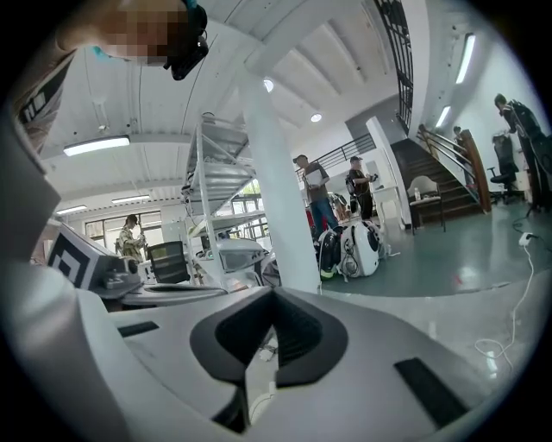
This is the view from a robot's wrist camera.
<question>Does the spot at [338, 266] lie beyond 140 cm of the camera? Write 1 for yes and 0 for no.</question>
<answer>0</answer>
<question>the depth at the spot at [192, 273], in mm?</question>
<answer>About 1643 mm.</answer>
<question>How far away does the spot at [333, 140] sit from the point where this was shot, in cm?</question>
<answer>515.6 cm, roughly.</answer>
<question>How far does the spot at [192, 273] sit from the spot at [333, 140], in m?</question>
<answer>I get 6.861 m.</answer>
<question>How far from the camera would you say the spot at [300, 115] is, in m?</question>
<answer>The camera is 4.857 m from the spot at [300, 115].</answer>
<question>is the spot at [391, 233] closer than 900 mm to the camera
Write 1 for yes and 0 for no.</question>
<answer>0</answer>
